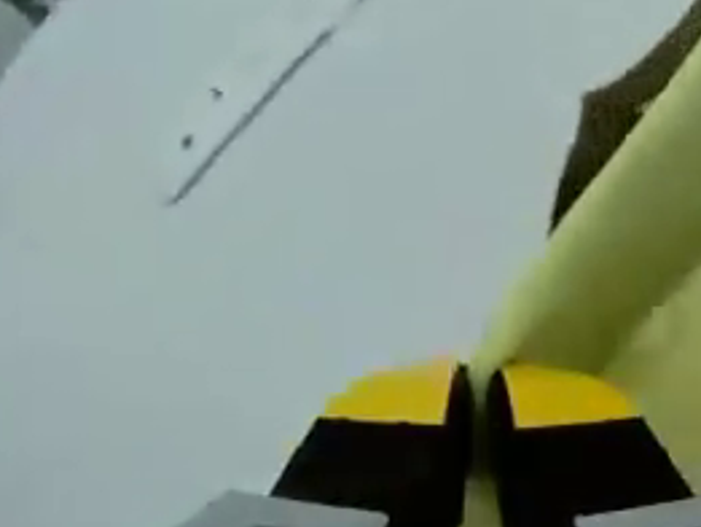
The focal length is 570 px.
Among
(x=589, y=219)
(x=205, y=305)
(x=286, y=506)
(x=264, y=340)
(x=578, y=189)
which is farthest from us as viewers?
(x=205, y=305)

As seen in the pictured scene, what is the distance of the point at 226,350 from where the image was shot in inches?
9.35

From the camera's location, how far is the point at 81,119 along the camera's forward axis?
43.6cm

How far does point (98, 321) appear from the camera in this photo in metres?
0.304

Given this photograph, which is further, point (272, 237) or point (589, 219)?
point (272, 237)

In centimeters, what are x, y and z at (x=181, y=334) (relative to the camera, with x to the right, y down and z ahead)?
(-7.9, 3.6, 25.8)

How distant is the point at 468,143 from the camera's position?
20.6 centimetres

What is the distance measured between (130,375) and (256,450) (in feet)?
0.313

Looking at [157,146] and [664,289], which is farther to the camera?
[157,146]

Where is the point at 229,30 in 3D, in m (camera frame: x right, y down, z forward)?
(-0.084, -0.146, 0.347)

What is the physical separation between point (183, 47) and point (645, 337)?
13.94 inches

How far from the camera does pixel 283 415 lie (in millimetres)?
209

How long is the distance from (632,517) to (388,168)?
176 millimetres

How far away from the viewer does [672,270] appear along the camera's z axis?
0.442ft

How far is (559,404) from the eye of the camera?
99 mm

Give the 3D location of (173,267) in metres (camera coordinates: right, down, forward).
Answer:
(-0.090, 0.005, 0.280)

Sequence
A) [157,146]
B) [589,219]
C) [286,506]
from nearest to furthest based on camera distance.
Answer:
1. [286,506]
2. [589,219]
3. [157,146]

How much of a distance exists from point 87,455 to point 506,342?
0.243 m

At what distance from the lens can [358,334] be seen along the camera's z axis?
0.666ft

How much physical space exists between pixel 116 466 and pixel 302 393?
0.122m

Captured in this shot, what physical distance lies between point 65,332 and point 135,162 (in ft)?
0.382

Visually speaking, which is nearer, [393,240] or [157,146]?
[393,240]

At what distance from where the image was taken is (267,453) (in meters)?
0.207
